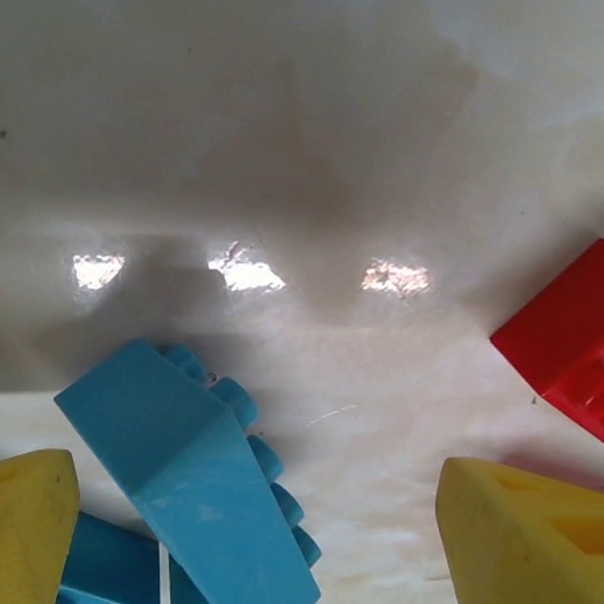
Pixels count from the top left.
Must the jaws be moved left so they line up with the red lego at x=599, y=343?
nope
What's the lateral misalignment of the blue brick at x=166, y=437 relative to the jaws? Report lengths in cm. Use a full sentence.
The off-center distance of the blue brick at x=166, y=437 from the gripper centerline is 1.4 cm left.
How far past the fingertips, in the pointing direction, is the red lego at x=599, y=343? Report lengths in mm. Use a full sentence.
The gripper's remaining advance to be level with the red lego at x=599, y=343 is 17 mm.
